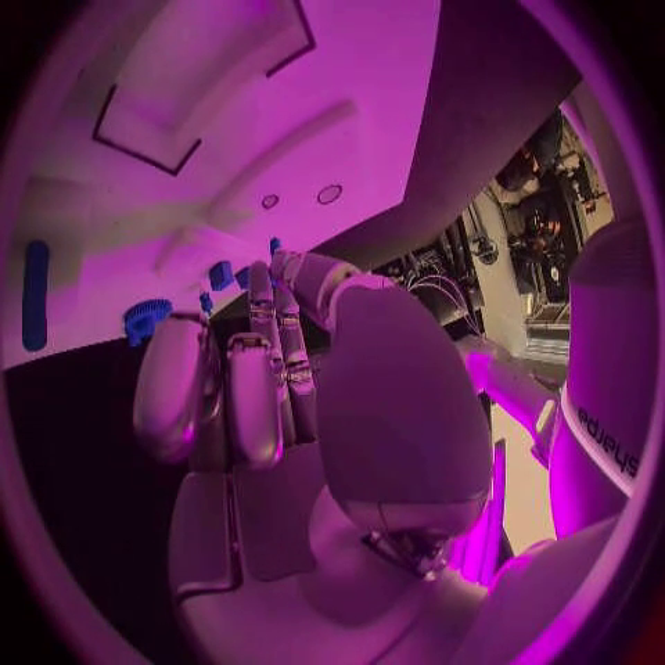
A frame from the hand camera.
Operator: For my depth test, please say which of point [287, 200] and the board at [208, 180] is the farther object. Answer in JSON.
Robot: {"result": "point [287, 200]"}
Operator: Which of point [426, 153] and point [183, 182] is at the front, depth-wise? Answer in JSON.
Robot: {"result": "point [183, 182]"}
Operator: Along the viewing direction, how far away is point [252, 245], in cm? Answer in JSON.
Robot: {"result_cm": 16.6}
